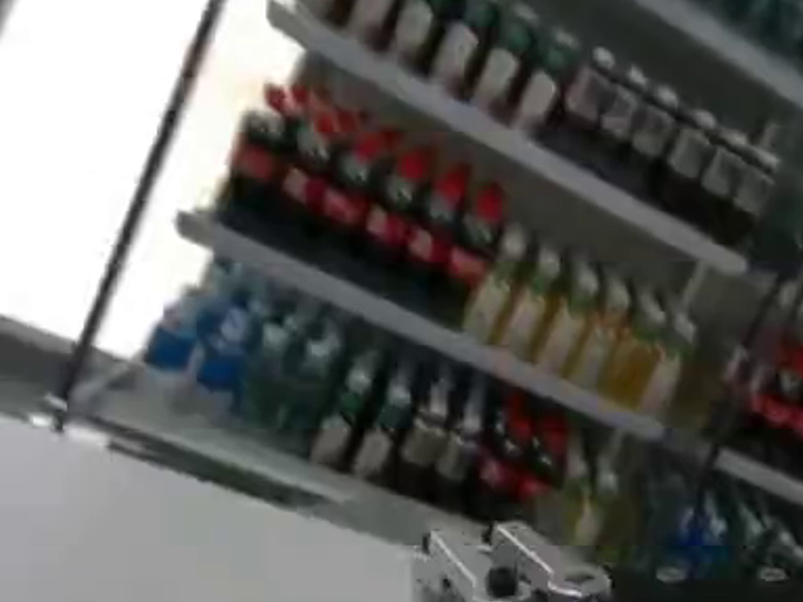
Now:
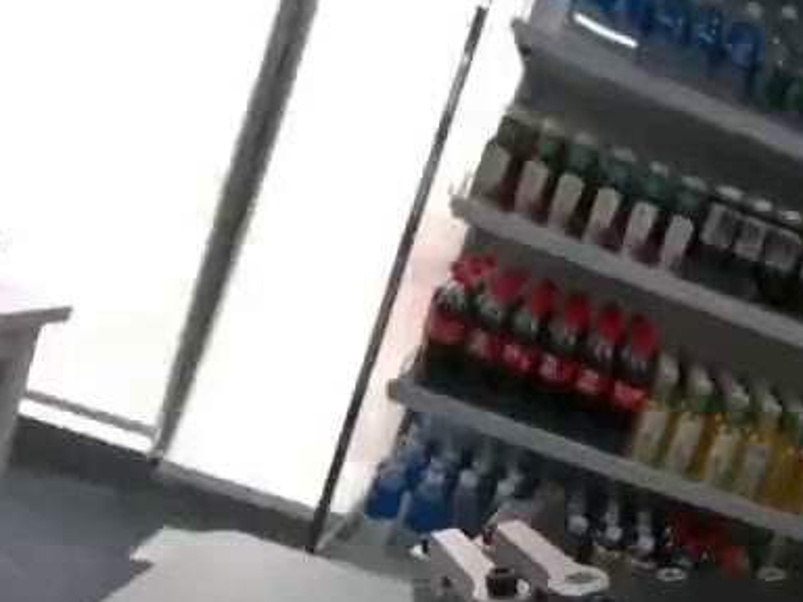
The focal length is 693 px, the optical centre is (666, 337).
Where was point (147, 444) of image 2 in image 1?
out of view
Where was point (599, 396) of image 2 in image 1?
[433, 262]
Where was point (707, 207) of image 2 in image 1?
[576, 70]
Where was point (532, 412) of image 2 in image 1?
[354, 272]
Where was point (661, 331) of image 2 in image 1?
[511, 201]
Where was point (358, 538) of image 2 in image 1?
[134, 388]
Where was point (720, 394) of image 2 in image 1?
[568, 276]
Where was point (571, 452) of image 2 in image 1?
[396, 320]
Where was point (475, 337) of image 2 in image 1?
[292, 178]
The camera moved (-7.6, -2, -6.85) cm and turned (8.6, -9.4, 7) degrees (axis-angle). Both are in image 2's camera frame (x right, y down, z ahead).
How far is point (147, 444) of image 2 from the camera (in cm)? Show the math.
In image 1: out of view, so can't triangulate
Depth ≈ 184.2 cm
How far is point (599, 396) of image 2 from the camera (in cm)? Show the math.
In image 1: (433, 262)
Lens distortion: small
Without the rotation = (433, 262) rotated by (-8.6, 9.4, -7) degrees = (553, 388)
Disparity in x = 553 − 599 = -46 px
Pixels from centre = 553 − 666 = -113 px
Depth = (focal length × move right − pixels from centre × move ahead) ÷ disparity = (693 × (-7.6) − (-113) × (-6.85)) ÷ (-46) = (-5266.8 − 774.05) ÷ (-46) = -6040.85 ÷ (-46) = 131.3 cm
